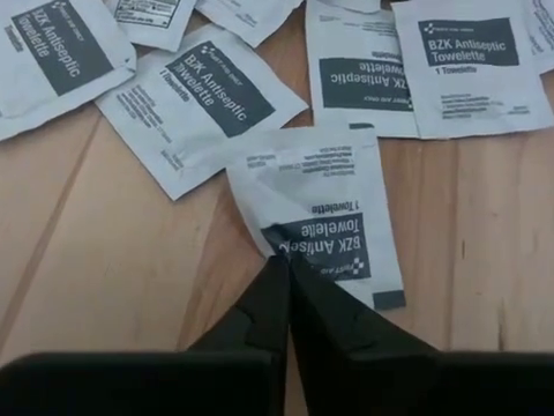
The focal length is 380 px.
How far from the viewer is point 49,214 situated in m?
0.110

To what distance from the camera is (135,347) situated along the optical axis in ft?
0.333

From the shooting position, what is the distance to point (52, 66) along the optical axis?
0.400 ft

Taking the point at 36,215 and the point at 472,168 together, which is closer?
the point at 36,215

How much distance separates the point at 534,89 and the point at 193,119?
0.419 feet

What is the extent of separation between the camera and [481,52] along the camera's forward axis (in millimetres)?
149

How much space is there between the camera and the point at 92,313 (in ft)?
0.339

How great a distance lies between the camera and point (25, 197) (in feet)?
0.362

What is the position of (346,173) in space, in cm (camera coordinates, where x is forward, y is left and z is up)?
(11.9, -2.2, 1.1)

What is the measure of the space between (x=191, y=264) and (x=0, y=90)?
0.283ft

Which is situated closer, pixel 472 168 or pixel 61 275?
pixel 61 275

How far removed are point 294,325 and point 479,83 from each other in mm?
118

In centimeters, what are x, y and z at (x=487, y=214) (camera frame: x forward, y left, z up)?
(13.1, -7.1, -0.2)

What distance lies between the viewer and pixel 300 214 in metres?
0.115

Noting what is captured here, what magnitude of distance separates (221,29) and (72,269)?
9.9cm

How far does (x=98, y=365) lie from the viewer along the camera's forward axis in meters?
0.034

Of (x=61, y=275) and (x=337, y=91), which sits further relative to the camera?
(x=337, y=91)
